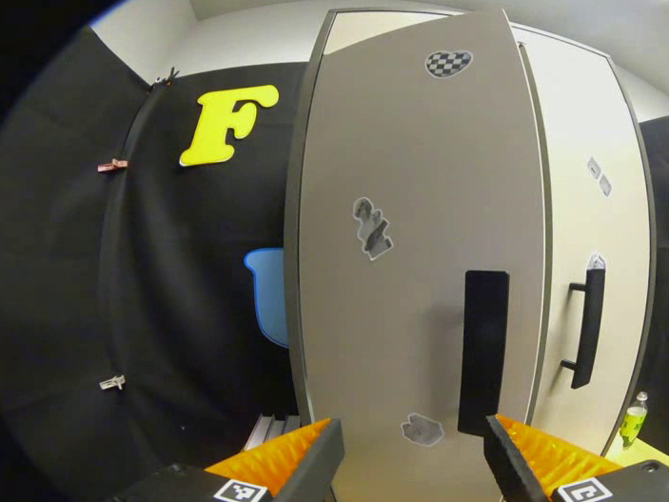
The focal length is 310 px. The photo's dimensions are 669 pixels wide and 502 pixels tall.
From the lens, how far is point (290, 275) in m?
0.385

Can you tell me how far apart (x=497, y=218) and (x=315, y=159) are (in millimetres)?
241

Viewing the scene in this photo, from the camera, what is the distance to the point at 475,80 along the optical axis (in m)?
0.210

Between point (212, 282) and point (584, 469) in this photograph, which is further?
point (212, 282)

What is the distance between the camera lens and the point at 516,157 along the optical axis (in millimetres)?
185

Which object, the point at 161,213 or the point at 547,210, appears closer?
the point at 547,210

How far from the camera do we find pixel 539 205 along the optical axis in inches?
6.77

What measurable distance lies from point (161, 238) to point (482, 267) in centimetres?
92.8

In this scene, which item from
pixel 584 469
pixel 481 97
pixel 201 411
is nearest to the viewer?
pixel 584 469

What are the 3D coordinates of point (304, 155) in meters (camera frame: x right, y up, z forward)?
(-0.045, 0.140, 0.382)

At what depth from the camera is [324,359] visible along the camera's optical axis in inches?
13.60

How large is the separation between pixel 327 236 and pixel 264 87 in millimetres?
922

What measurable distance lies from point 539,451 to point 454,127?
263 millimetres

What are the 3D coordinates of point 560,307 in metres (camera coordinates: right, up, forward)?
(0.157, -0.043, 0.167)

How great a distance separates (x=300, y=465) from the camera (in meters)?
0.092

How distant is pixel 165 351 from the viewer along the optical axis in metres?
0.815

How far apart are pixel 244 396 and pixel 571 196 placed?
1.021 metres

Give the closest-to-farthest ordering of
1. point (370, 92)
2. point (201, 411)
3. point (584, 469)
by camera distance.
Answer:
1. point (584, 469)
2. point (370, 92)
3. point (201, 411)

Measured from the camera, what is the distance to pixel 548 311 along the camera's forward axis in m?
0.163

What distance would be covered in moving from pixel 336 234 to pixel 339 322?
108mm

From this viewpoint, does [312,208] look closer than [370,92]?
No

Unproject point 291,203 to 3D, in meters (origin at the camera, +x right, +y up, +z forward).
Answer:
(-0.057, 0.069, 0.389)

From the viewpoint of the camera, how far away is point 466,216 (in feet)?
0.709
